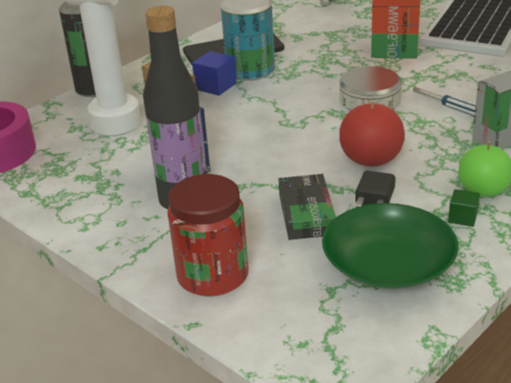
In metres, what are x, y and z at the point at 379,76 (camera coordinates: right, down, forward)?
(0.170, -0.157, 1.122)

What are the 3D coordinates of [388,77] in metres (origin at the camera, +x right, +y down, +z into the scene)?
(0.181, -0.155, 1.119)

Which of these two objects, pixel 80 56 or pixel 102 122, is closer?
pixel 102 122

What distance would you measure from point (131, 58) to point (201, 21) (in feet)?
0.544

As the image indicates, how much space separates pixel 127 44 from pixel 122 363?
653 millimetres

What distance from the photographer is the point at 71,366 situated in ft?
5.028

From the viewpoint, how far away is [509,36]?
1.258 metres

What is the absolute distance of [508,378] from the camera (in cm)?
189.8

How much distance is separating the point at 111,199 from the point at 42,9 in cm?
39.7

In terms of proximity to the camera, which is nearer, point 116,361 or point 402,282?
point 402,282

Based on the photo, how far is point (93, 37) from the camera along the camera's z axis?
1.032 m

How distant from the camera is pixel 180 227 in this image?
30.47 inches

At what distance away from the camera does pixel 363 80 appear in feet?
3.658

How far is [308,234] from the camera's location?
0.886m

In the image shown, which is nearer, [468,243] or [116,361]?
[468,243]

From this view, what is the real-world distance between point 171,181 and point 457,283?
331 mm

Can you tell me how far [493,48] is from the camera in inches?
48.44
